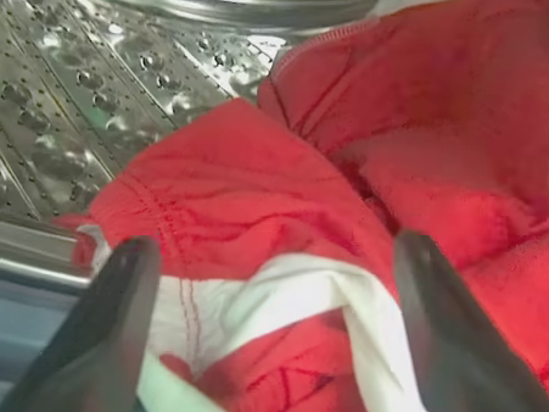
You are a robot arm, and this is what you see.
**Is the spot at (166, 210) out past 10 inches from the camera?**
no

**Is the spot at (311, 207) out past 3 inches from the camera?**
yes

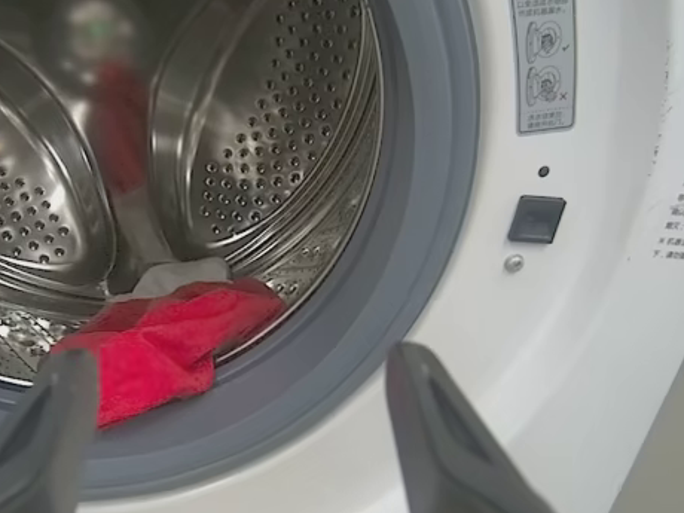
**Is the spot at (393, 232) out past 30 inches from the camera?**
no

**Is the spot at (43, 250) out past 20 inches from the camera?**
yes

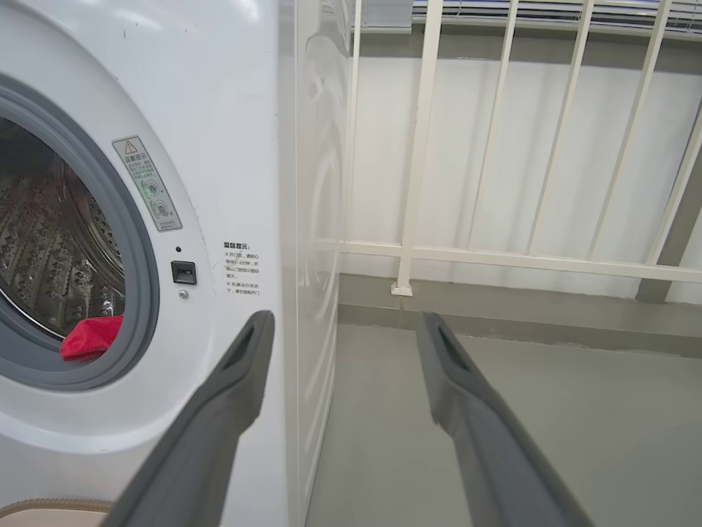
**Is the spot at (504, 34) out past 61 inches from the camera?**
no

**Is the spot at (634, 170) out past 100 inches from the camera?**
no

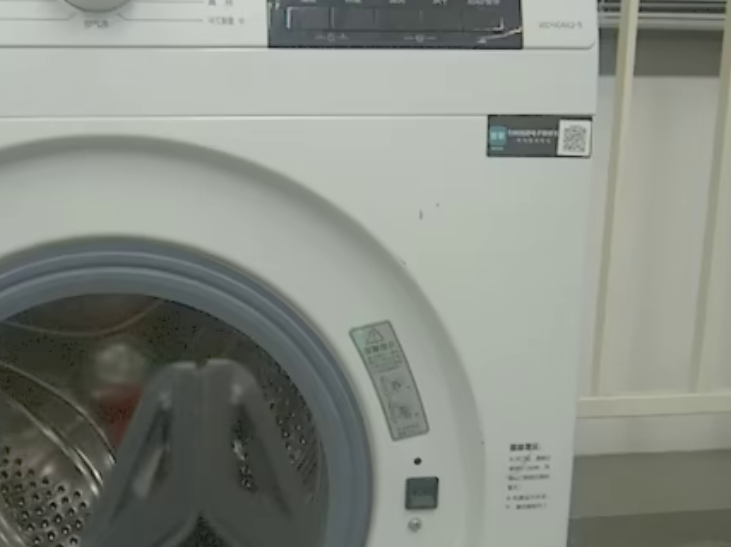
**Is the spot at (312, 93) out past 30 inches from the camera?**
no

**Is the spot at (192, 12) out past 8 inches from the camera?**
yes

